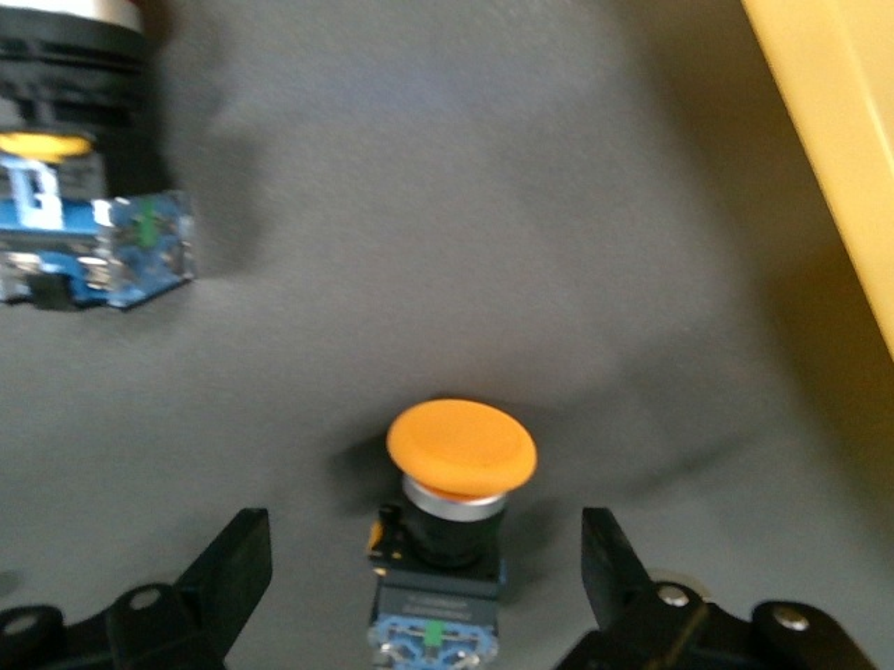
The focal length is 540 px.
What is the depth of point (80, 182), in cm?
10.9
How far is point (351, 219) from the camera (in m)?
0.144
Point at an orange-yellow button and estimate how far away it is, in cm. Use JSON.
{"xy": [461, 447], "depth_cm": 14.0}
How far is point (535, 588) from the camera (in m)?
0.182
